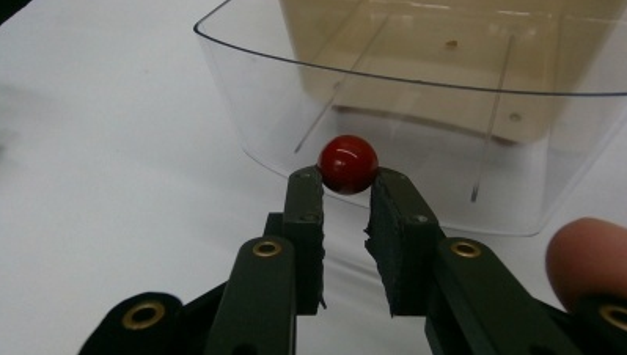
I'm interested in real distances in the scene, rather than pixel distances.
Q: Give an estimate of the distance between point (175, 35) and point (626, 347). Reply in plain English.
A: My estimate is 329 millimeters.
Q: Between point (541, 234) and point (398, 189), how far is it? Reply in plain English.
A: ~98 millimeters
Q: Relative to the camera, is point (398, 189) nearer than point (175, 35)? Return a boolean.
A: true
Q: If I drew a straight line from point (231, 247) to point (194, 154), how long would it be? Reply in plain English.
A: Roughly 72 millimeters.
